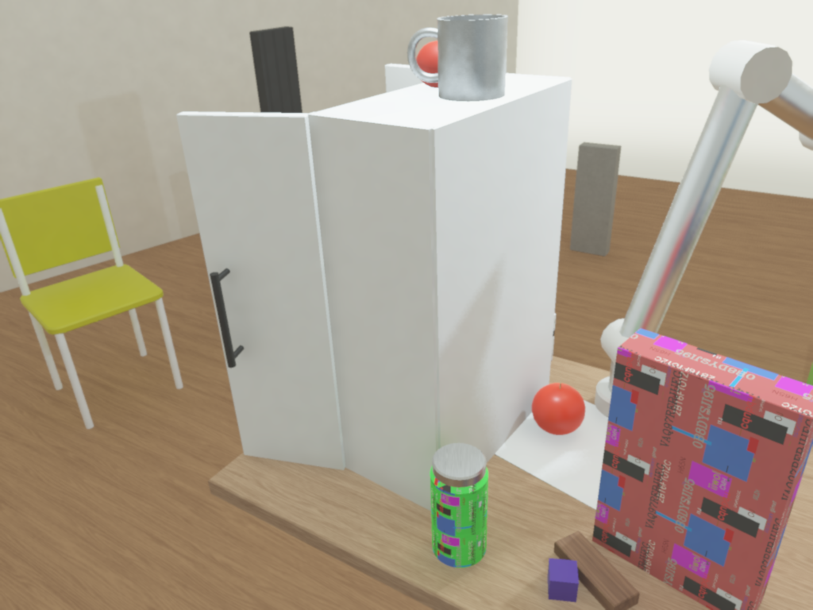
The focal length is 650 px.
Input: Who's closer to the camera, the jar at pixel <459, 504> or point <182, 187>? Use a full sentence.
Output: Between the jar at pixel <459, 504> and point <182, 187>, the lens is nearest to the jar at pixel <459, 504>.
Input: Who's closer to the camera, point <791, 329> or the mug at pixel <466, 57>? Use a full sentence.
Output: Between point <791, 329> and the mug at pixel <466, 57>, the lens is nearest to the mug at pixel <466, 57>.
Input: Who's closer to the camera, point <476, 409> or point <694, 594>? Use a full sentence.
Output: Between point <476, 409> and point <694, 594>, the lens is nearest to point <694, 594>.
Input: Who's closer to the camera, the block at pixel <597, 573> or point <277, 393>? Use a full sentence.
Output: Between the block at pixel <597, 573> and point <277, 393>, the lens is nearest to the block at pixel <597, 573>.
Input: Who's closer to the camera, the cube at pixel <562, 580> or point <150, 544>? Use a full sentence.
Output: Between the cube at pixel <562, 580> and point <150, 544>, the lens is nearest to the cube at pixel <562, 580>.
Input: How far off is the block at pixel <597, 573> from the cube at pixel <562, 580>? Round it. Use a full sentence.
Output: The distance separating the cube at pixel <562, 580> and the block at pixel <597, 573> is roughly 5 centimetres.
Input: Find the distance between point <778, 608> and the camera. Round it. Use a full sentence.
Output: Point <778, 608> is at a depth of 72 centimetres.
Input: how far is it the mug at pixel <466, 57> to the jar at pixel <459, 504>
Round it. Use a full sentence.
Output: Between the mug at pixel <466, 57> and the jar at pixel <459, 504>, the distance is 50 centimetres.
